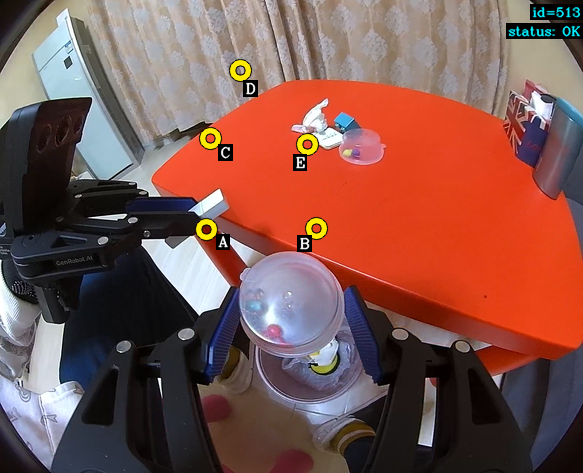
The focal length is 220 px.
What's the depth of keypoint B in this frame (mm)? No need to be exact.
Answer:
It's 212 mm away.
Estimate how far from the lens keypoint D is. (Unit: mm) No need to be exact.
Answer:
Maybe 1006 mm.
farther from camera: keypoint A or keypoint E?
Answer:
It's keypoint A.
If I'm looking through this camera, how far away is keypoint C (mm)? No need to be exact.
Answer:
Around 399 mm.
